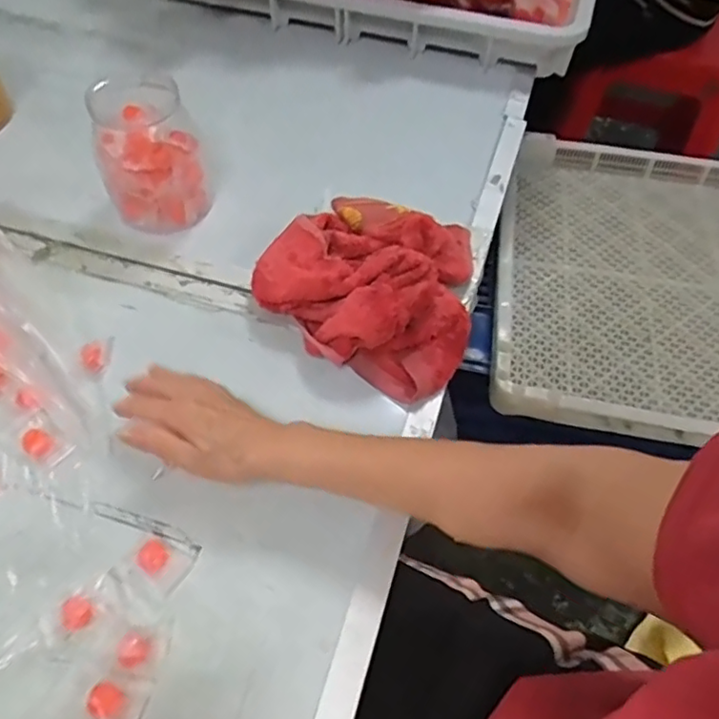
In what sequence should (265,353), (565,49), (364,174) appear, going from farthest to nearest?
(364,174), (565,49), (265,353)

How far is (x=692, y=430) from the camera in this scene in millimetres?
724

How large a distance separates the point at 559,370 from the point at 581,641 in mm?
381

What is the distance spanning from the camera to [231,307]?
58.0cm

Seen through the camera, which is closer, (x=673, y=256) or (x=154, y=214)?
(x=154, y=214)

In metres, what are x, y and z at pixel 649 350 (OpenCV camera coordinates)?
(0.386, -0.012, 0.813)

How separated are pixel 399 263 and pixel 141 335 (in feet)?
0.791

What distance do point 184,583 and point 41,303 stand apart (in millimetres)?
294

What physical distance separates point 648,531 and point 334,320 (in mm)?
286

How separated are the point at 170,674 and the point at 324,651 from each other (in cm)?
10.3

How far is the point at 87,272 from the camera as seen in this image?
1.973 feet

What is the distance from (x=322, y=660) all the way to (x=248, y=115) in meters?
0.773

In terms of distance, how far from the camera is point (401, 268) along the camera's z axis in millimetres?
521

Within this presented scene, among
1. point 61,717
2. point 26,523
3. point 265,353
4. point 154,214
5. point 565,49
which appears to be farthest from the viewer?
point 565,49

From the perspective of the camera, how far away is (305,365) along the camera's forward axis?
0.550 metres

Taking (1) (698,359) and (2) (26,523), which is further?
(1) (698,359)

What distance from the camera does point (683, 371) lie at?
79.9 centimetres

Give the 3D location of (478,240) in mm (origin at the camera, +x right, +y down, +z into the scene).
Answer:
(121, -121, 625)

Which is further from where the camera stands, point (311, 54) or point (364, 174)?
point (364, 174)

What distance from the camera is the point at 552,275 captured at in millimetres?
879

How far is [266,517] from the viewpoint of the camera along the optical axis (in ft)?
1.497

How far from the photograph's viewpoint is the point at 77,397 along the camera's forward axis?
1.688 ft

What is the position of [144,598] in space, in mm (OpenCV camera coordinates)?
(-153, 170, 435)
